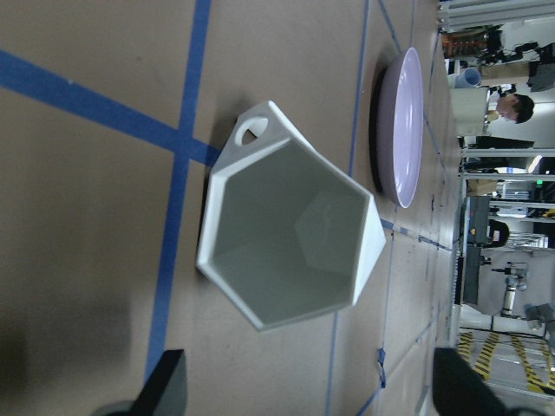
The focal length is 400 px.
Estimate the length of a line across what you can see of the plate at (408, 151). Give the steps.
Real size ≈ 17.2 cm
Edge pixels: (399, 55), (399, 204)
Size in pixels = 204 − 55 = 149 px
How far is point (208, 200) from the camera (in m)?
0.186
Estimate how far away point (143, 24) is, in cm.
15.0
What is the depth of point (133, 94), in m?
0.147
